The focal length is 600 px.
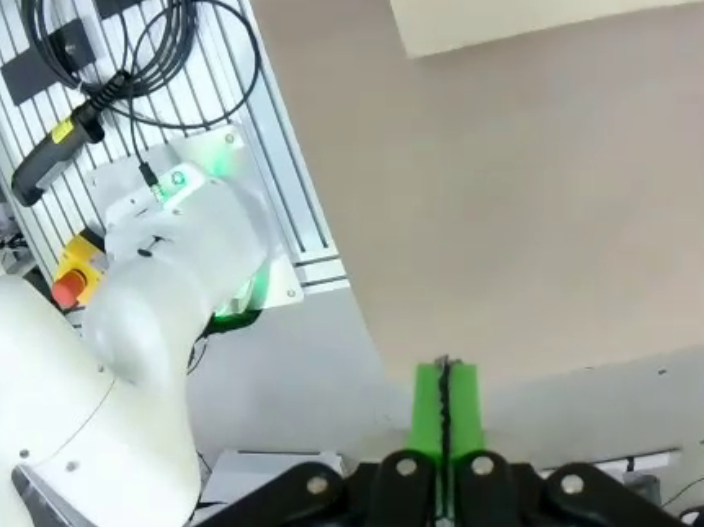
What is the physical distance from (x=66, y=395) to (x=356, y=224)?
283mm

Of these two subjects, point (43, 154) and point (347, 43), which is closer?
point (347, 43)

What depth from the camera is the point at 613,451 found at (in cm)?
178.0

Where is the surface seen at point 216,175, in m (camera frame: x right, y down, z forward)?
(-0.158, -0.101, 0.670)

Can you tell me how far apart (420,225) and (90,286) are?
1.493ft

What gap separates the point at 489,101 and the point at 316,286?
0.36 meters

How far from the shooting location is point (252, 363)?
191.8 cm

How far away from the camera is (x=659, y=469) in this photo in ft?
5.88

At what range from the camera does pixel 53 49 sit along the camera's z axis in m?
0.61

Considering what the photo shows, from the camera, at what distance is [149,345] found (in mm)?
480

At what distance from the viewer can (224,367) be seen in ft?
6.43

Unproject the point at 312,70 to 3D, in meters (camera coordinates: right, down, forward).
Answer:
(-0.033, -0.155, 0.462)

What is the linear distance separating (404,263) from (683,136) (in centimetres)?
26.9

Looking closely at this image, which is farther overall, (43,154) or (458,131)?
(43,154)

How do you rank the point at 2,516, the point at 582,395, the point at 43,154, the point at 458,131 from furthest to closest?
the point at 582,395 → the point at 43,154 → the point at 458,131 → the point at 2,516

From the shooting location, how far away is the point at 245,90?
24.39 inches

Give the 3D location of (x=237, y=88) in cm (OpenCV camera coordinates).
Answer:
(-12.7, -18.9, 62.0)

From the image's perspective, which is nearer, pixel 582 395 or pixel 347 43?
pixel 347 43

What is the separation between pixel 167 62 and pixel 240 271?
0.24 meters

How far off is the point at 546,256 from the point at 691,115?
0.583 ft

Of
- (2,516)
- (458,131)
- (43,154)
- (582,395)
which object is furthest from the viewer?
(582,395)

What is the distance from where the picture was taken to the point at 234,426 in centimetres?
209.9

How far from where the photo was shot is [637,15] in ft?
1.26
